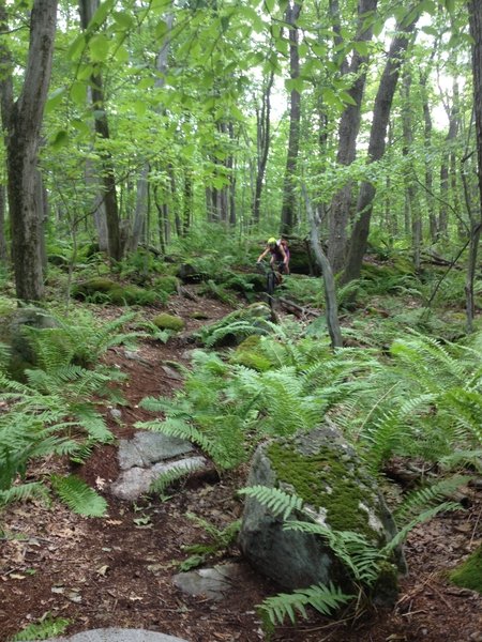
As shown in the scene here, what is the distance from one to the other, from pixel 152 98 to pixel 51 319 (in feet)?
11.2

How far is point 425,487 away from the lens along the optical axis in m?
3.25

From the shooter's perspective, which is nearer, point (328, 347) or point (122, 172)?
point (328, 347)

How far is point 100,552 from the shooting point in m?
3.19

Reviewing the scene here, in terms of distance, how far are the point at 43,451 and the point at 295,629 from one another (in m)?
1.79

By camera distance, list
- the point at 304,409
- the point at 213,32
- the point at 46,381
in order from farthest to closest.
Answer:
the point at 46,381
the point at 304,409
the point at 213,32

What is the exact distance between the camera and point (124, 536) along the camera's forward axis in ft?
11.2

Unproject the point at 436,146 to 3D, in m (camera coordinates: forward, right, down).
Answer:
(8.24, 3.40, -3.05)

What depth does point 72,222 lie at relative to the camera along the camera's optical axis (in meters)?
8.59

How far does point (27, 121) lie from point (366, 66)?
809 cm

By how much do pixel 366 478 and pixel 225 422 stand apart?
1.52 meters

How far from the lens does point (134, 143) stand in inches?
336

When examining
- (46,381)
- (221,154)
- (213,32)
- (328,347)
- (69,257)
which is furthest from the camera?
(69,257)

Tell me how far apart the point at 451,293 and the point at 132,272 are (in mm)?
7458

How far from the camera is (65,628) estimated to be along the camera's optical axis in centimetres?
239

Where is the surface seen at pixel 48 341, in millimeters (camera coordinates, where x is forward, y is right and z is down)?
(4961, -2013, 219)

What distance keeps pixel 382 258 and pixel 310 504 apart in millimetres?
14991

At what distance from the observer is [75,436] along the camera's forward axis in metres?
4.25

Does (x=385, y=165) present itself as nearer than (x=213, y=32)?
No

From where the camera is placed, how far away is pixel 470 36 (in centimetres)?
288

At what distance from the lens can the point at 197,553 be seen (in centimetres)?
323

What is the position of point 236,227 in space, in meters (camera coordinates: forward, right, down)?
(22.72, -0.23, -4.49)
